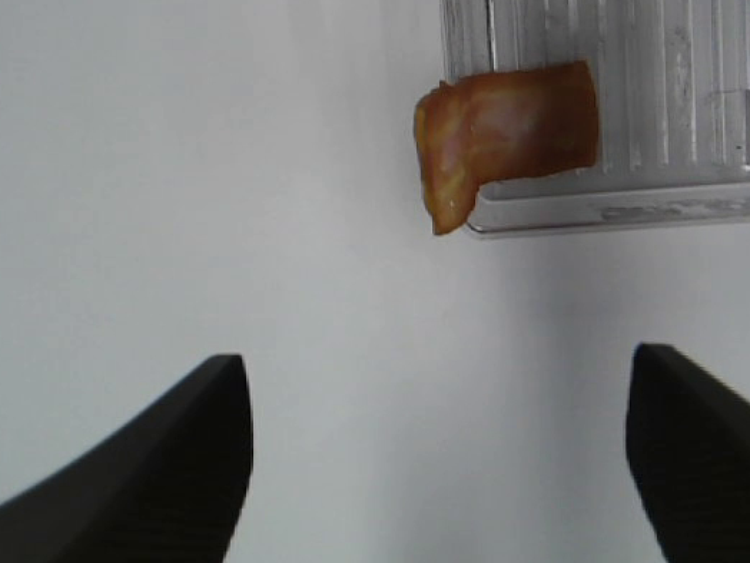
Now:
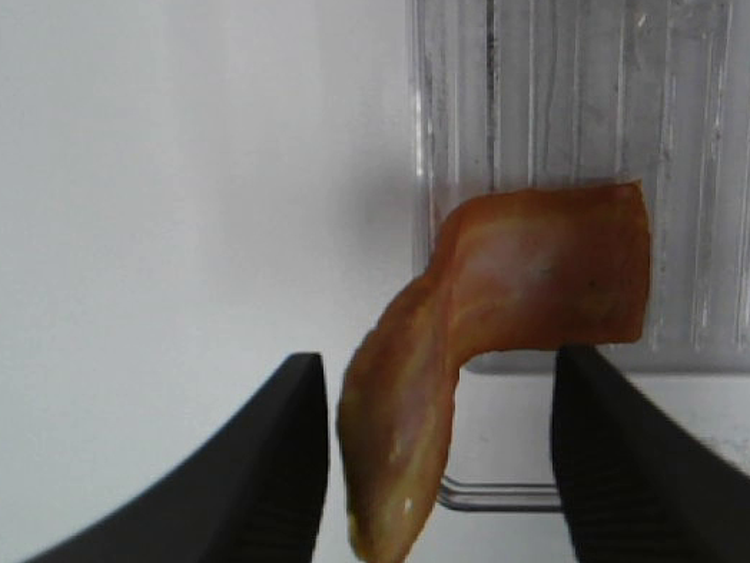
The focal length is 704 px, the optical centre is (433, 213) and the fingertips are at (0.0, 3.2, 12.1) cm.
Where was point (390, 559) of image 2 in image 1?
[444, 223]
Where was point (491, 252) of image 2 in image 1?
[495, 112]
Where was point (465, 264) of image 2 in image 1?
[478, 114]
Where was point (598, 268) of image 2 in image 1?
[564, 118]
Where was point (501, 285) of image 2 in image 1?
[503, 136]
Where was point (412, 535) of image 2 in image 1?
[456, 224]
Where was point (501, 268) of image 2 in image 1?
[502, 124]
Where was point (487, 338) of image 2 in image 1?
[496, 170]
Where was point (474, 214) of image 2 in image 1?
[481, 83]
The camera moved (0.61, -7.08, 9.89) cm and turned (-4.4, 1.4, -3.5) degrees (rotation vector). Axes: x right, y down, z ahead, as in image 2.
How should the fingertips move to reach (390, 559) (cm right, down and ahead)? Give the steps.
Match in image 1: (444, 223)
Lens distortion: small
With the camera's turn undone = (444, 223) rotated by (4.4, -1.4, 3.5) degrees = (428, 169)
Shift in y = 169 − 559 = -390 px
Pixels from centre = 169 − 213 = -44 px
Depth = (focal length × move down − pixels from centre × move ahead) ÷ shift = (704 × (-7.08) − (-44) × 9.89) ÷ (-390) = (-4984.32 − (-435.16)) ÷ (-390) = -4549.16 ÷ (-390) = 11.7 cm
Right of the camera = (x − centre x) × depth ÷ focal length = (390 − 433) × 11.7 ÷ 704 = -0.7 cm
Down from the camera = (y − centre y) × depth ÷ focal length = (559 − 213) × 11.7 ÷ 704 = 5.8 cm
Offset = (right, down, depth) − fingertips = (-0.7, 5.8, 11.7) − (0.0, 3.2, 12.1) = (-0.7, 2.6, -0.4) cm
If I closed now, would that point be between the fingertips? no
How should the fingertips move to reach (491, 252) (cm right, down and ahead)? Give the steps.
Match in image 1: (495, 112)
Lens distortion: small
With the camera's turn undone = (495, 112) rotated by (4.4, -1.4, 3.5) degrees = (486, 60)
Shift in y = 60 − 252 = -192 px
Pixels from centre = 60 − 213 = -153 px
Depth = (focal length × move down − pixels from centre × move ahead) ÷ shift = (704 × (-7.08) − (-153) × 9.89) ÷ (-192) = (-4984.32 − (-1513.17)) ÷ (-192) = -3471.15 ÷ (-192) = 18.1 cm
Right of the camera = (x − centre x) × depth ÷ focal length = (491 − 433) × 18.1 ÷ 704 = 1.5 cm
Down from the camera = (y − centre y) × depth ÷ focal length = (252 − 213) × 18.1 ÷ 704 = 1.0 cm
Offset = (right, down, depth) − fingertips = (1.5, 1.0, 18.1) − (0.0, 3.2, 12.1) = (1.5, -2.2, 6.0) cm
If I closed now, would that point be between the fingertips? no
